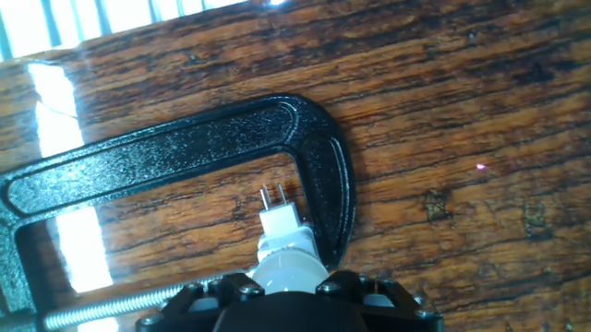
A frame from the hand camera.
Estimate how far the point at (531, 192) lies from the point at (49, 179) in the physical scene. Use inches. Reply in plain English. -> The direct distance between the point at (49, 179) and the point at (531, 192) works out to 14.5 inches.
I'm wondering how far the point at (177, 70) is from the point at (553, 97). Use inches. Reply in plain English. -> Taking depth into account, the point at (553, 97) and the point at (177, 70) are 11.3 inches apart.
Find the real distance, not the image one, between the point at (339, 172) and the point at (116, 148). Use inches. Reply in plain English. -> In the real scene, the point at (339, 172) and the point at (116, 148) are separated by 6.6 inches, point to point.
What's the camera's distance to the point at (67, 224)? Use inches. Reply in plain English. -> By my estimate, the point at (67, 224) is 13.1 inches from the camera.
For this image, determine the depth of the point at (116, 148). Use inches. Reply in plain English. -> The estimated depth of the point at (116, 148) from the camera is 12.4 inches.
